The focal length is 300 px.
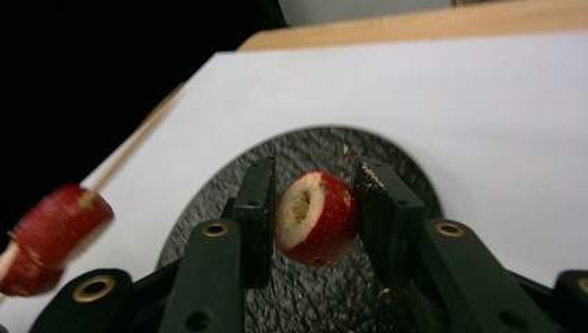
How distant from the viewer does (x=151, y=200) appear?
0.348m

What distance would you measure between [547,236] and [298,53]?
350mm

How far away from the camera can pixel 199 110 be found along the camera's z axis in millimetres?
452

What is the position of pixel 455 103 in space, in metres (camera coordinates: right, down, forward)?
(0.126, -0.049, 0.234)

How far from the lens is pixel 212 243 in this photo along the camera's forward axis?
0.215 feet

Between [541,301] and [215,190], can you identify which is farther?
[215,190]

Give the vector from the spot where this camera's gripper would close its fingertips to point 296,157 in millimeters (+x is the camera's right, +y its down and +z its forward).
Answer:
(-7, -14, 139)

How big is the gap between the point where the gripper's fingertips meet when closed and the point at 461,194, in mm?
121

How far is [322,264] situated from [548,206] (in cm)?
14.4

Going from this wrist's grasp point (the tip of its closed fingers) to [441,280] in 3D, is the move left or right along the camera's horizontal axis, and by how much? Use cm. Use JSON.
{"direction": "right", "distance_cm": 2.0}

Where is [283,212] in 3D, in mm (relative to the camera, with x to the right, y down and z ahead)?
(-3, 15, 99)

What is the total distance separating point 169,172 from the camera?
0.370m

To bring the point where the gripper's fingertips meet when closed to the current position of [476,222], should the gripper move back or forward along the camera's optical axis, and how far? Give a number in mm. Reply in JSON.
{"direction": "forward", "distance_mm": 59}

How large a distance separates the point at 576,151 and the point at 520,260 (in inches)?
2.97

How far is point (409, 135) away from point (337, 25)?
285 mm

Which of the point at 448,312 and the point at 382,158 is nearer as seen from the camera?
the point at 448,312

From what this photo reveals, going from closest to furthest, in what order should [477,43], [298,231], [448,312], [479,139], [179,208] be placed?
[448,312], [298,231], [479,139], [477,43], [179,208]

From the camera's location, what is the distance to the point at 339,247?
92mm

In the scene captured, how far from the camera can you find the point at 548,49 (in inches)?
8.89

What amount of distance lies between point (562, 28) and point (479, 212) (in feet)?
0.599

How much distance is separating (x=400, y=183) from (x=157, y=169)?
0.369 m

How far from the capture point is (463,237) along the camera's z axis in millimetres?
67

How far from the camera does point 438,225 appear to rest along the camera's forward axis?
0.071 metres

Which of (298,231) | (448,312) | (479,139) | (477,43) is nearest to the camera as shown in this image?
(448,312)

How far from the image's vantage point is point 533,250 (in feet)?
0.494

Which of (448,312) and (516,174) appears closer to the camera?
(448,312)

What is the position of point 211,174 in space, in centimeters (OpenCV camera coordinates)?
(-8.8, 0.9, 32.6)
